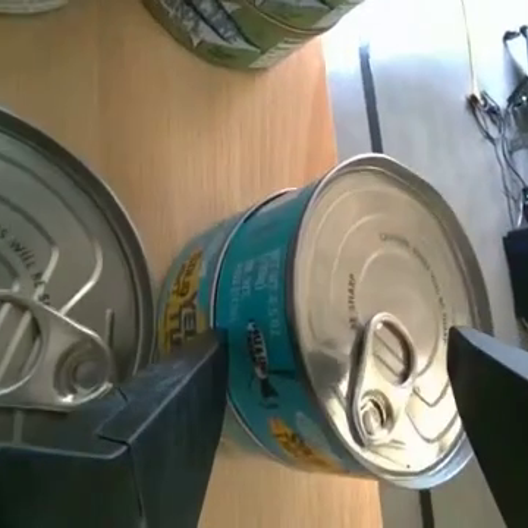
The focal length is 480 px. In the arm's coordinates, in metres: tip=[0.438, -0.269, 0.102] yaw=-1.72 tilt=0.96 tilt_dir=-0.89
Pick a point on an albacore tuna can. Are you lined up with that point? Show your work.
Albacore tuna can: at (351, 277)
Where the gripper would land if lowered vertically: (345, 346)
Error right in the image ≈ 0.000 m
Error up in the image ≈ 0.015 m
Image right, in the arm's axes = (cos(yaw), sin(yaw)) = (cos(-1.72), sin(-1.72)) = (-0.149, -0.989)
Image up, in the arm's axes = (-sin(yaw), cos(yaw)) = (0.989, -0.149)
Move = error right · image right + error up · image up = 0.000 · (-0.149, -0.989) + 0.015 · (0.989, -0.149) = (0.015, -0.002) m
New position = tip + move = (0.438, -0.269) + (0.015, -0.002) = (0.453, -0.271) m
Distance to move = √(0.015² + (-0.002)²) = 0.015 m
Lined up (within 0.02 m)? 0.015 < 0.02, so yes
